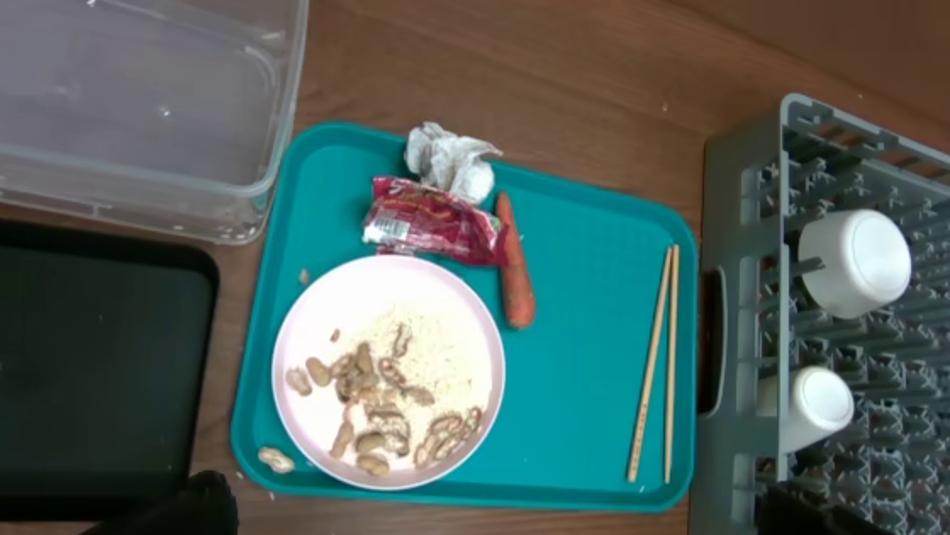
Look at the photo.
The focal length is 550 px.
If the camera pans left, will the grey dish rack at x=928, y=466 drift toward the middle of the frame?
Answer:
no
If you pull the black tray at x=83, y=306 toward the centre of the photo, on which side of it are you, right or left?
Answer:
right
